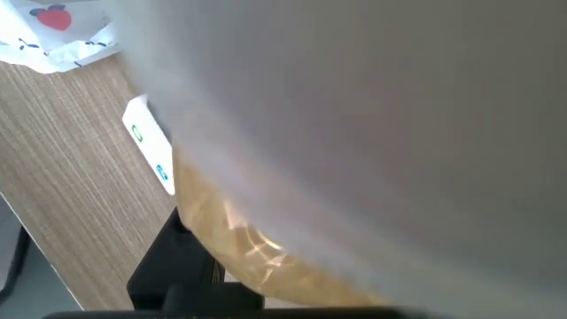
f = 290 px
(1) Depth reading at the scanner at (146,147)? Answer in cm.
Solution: Close to 26.2 cm.
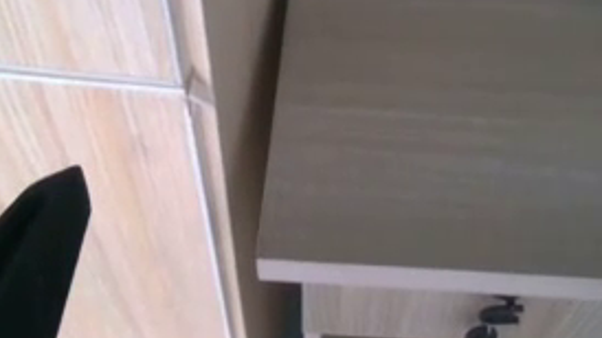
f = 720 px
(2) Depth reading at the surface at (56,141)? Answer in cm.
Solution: Close to 44.7 cm.
